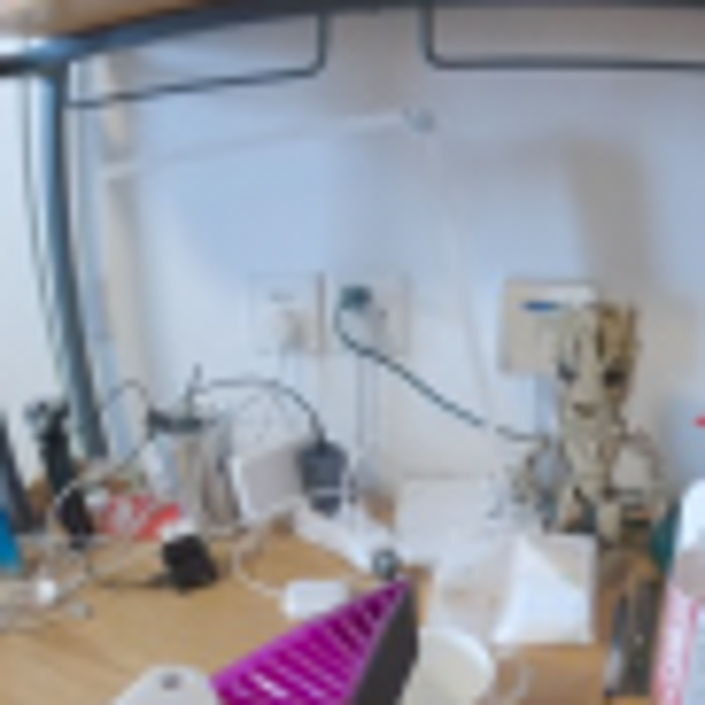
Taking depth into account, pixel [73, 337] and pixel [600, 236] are 0.610 metres apart.
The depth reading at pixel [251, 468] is 0.635 metres.
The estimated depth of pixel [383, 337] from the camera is 0.683 metres.
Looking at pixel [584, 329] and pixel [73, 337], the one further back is pixel [73, 337].
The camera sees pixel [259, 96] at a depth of 0.655 metres.
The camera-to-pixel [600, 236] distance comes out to 0.590 metres.
